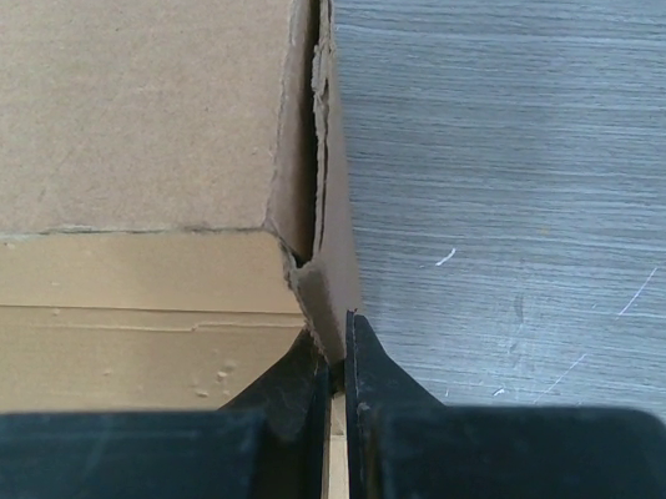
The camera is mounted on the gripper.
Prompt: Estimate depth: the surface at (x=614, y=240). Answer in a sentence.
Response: It's 22.9 centimetres away.

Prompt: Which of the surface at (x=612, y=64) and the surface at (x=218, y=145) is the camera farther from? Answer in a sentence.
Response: I think the surface at (x=612, y=64).

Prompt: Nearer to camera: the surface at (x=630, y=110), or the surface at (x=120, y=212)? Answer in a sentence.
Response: It looks like the surface at (x=120, y=212) is nearer.

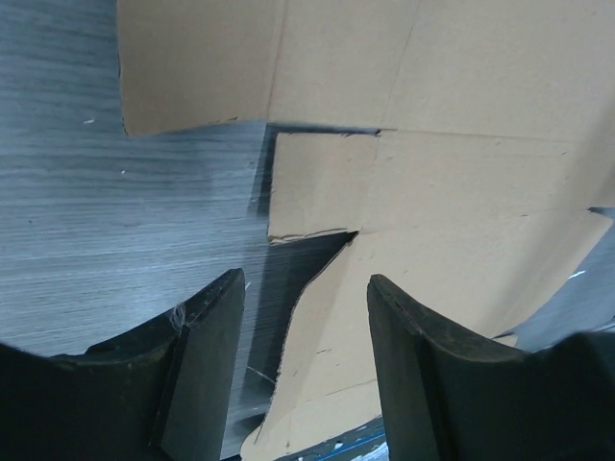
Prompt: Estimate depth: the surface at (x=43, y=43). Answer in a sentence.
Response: It's 11.3 centimetres away.

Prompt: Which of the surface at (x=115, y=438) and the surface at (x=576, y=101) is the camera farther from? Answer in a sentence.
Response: I think the surface at (x=576, y=101).

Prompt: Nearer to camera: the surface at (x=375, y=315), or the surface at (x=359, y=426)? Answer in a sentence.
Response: It looks like the surface at (x=375, y=315) is nearer.

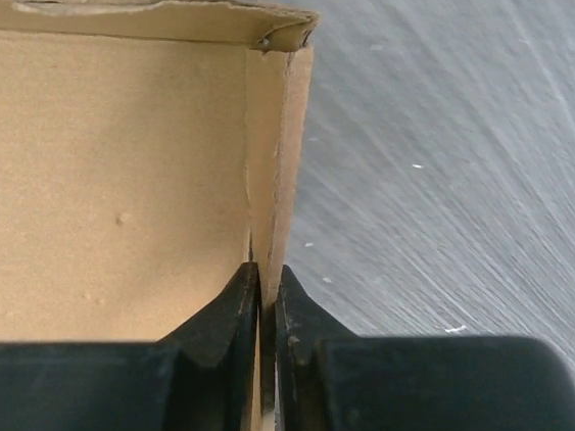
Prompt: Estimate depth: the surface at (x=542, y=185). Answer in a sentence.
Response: It's 20.0 centimetres away.

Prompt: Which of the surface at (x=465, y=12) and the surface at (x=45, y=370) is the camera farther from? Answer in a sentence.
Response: I think the surface at (x=465, y=12).

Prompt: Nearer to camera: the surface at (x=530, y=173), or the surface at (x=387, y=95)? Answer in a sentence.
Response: It looks like the surface at (x=387, y=95) is nearer.

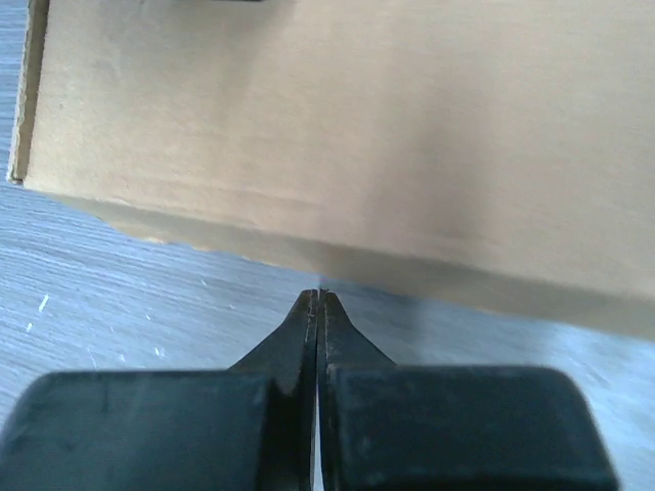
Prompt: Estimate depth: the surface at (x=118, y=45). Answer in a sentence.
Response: It's 12.2 centimetres away.

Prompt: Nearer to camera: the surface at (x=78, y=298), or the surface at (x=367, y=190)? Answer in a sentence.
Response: It looks like the surface at (x=367, y=190) is nearer.

